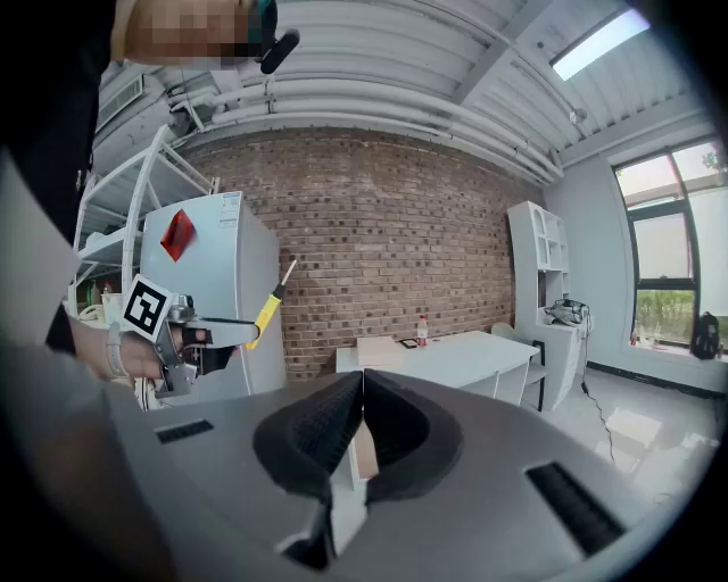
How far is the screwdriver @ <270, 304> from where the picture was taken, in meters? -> 0.251
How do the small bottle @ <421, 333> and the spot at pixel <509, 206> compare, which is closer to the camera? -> small bottle @ <421, 333>
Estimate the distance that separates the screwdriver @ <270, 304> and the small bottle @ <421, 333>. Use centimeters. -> 97.4
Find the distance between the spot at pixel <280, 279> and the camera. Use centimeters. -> 109.5
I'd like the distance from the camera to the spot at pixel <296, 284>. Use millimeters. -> 1112
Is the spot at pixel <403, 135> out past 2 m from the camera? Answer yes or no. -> no
